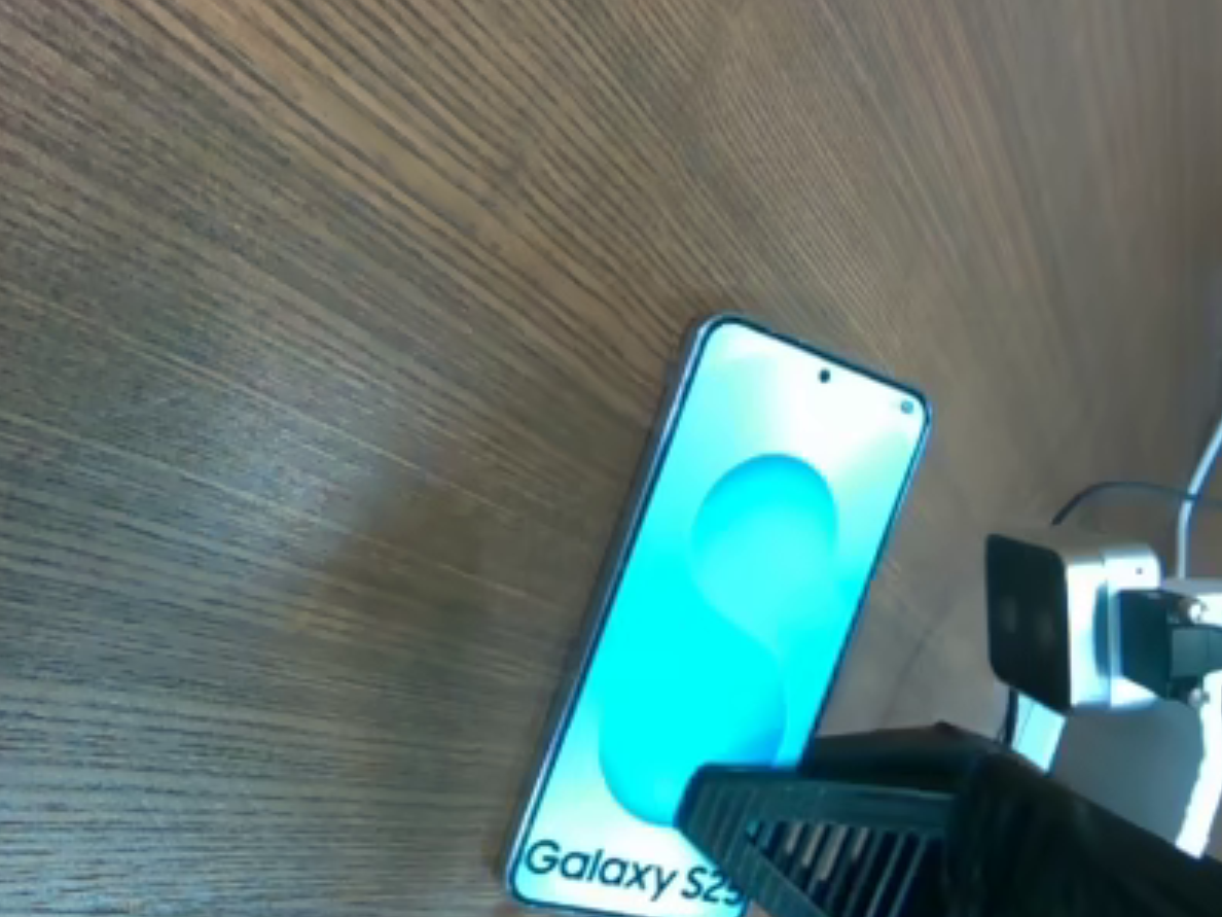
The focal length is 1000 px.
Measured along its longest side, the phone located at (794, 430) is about 15.1 centimeters.
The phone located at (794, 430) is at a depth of 24.5 centimeters.
